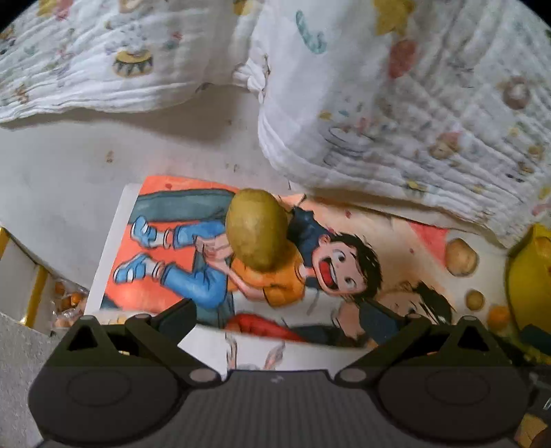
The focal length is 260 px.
Straight-line distance, point [241, 52] to point [238, 326] in inches? Reply in plain English.
approx 8 in
I want the one farther from the camera, point [238, 326] or point [77, 200]. Reply in plain English.
My answer is point [77, 200].
Looking at this photo, what's the depth of point [236, 158] in inches? Reply in plain English.
9 in, roughly.
Give an estimate of the distance between point [153, 157] and point [236, 158]. Measure in inches. Reply in plain English.
Roughly 4 in in a straight line.
the depth at point [153, 157] in inches? Reply in plain English.
The camera is 9 in from point [153, 157].
